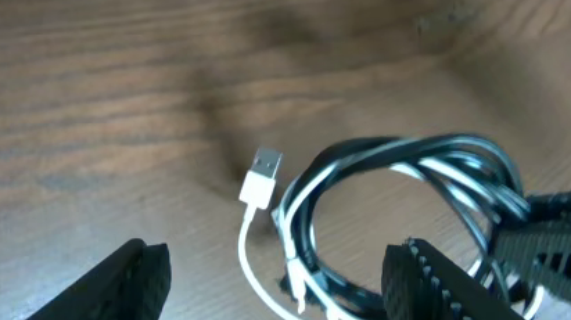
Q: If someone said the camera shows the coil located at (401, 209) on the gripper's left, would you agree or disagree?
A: disagree
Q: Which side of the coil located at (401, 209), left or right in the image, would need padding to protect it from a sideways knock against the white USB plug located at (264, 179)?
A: left
